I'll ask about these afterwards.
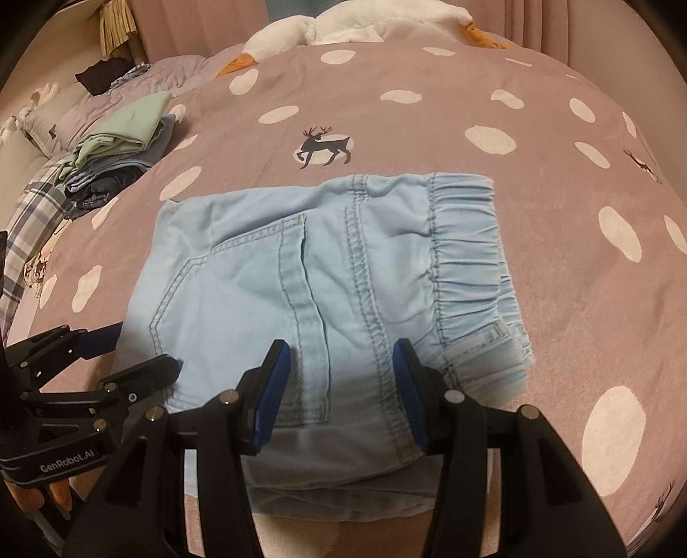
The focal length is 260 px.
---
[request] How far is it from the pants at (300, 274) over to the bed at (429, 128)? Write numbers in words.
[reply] twenty-six centimetres
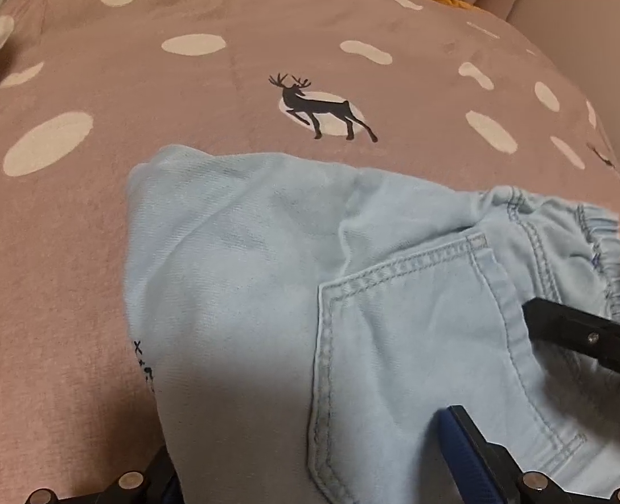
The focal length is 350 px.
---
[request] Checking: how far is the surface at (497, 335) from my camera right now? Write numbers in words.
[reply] thirteen centimetres
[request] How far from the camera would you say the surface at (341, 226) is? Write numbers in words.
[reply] twelve centimetres
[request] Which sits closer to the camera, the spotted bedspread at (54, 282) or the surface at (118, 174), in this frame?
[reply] the spotted bedspread at (54, 282)
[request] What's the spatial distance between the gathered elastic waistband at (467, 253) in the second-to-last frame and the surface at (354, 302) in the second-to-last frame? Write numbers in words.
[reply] five centimetres
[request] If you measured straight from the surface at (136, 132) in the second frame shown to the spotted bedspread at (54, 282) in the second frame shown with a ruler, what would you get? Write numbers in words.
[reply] eleven centimetres
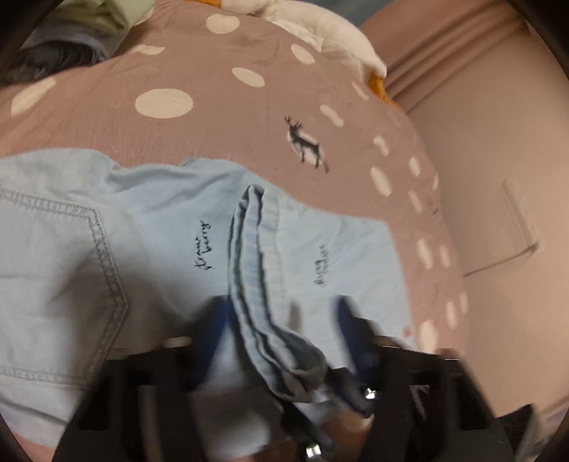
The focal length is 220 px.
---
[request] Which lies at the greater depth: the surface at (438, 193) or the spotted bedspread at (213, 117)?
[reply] the surface at (438, 193)
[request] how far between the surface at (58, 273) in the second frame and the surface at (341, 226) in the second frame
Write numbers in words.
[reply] twelve centimetres
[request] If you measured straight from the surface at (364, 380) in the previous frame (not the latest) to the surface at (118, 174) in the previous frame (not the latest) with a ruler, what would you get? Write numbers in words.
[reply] sixteen centimetres
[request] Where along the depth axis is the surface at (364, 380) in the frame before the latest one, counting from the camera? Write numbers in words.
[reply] ten centimetres
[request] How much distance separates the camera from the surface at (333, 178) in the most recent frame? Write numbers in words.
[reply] thirty centimetres
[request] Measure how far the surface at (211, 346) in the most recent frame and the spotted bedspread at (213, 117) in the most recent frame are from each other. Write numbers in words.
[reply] twenty-three centimetres
